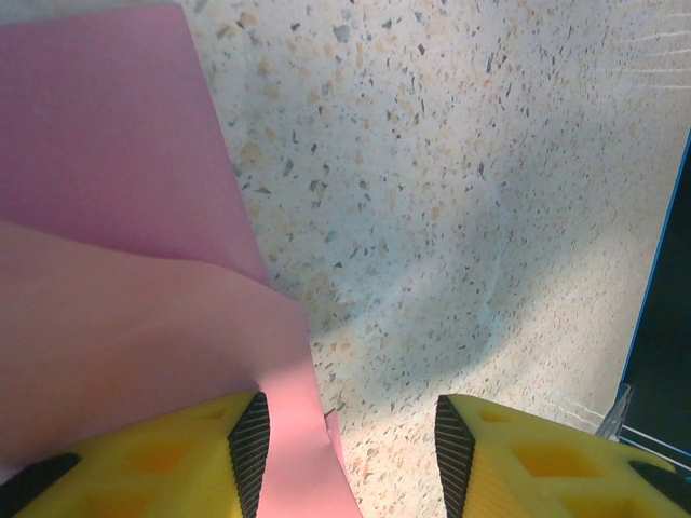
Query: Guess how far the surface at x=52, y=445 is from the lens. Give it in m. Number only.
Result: 0.065
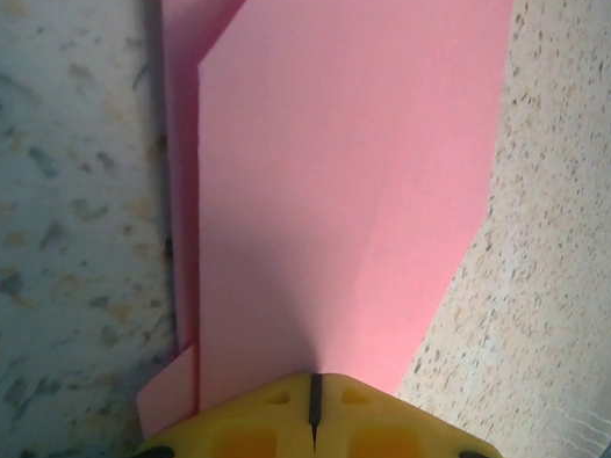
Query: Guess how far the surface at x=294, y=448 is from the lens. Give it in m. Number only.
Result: 0.062
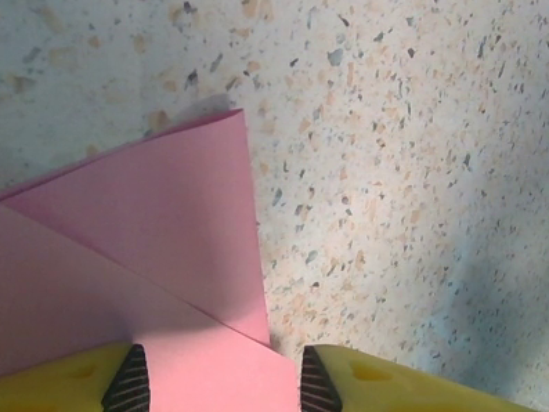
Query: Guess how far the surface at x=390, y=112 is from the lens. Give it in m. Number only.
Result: 0.128
